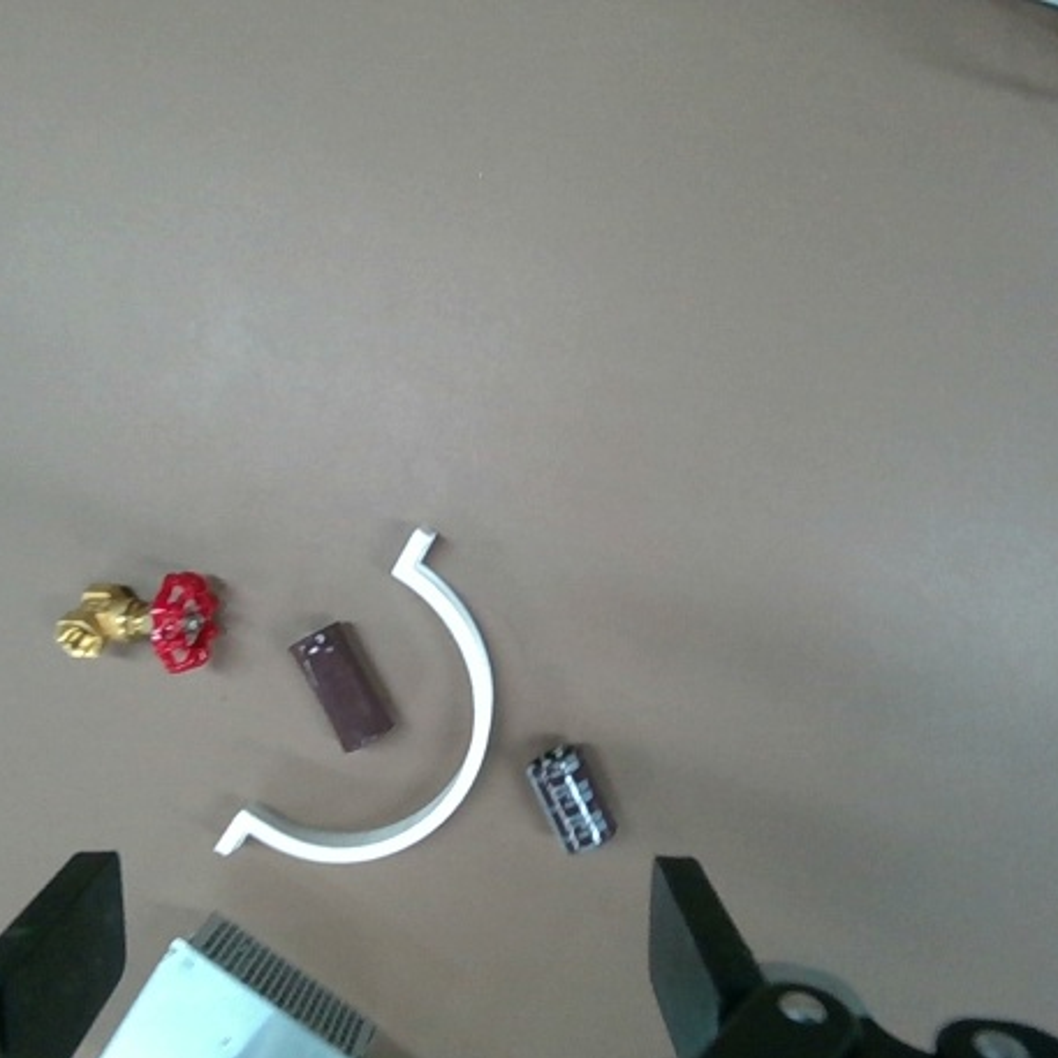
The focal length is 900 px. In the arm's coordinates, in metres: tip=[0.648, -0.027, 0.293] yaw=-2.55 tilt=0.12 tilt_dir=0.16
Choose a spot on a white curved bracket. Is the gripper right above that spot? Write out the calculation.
White curved bracket: at (325, 846)
Spot straight below the gripper: (487, 671)
Error right in the image ≈ -0.085 m
Error up in the image ≈ -0.091 m
Image right, in the arm's axes = (cos(yaw), sin(yaw)) = (cos(-2.55), sin(-2.55)) = (-0.830, -0.558)
Image up, in the arm's axes = (-sin(yaw), cos(yaw)) = (0.558, -0.830)
Move = error right × image right + error up × image up = -0.085 × (-0.830, -0.558) + (-0.091) × (0.558, -0.830) = (0.020, 0.123) m
Target = tip + move = (0.648, -0.027) + (0.020, 0.123) = (0.668, 0.096) m
Distance to move = √(0.020² + 0.123²) = 0.125 m
Lined up (within 0.02 m)? 0.125 ≥ 0.02, so no
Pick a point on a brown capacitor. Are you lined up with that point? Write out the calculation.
Brown capacitor: at (329, 658)
Spot straight below the gripper: (487, 671)
Error right in the image ≈ -0.078 m
Error up in the image ≈ 0.007 m
Image right, in the arm's axes = (cos(yaw), sin(yaw)) = (cos(-2.55), sin(-2.55)) = (-0.830, -0.558)
Image up, in the arm's axes = (-sin(yaw), cos(yaw)) = (0.558, -0.830)
Move = error right × image right + error up × image up = -0.078 × (-0.830, -0.558) + 0.007 × (0.558, -0.830) = (0.069, 0.038) m
Target = tip + move = (0.648, -0.027) + (0.069, 0.038) = (0.717, 0.011) m
Distance to move = √(0.069² + 0.038²) = 0.079 m
Lined up (within 0.02 m)? 0.079 ≥ 0.02, so no
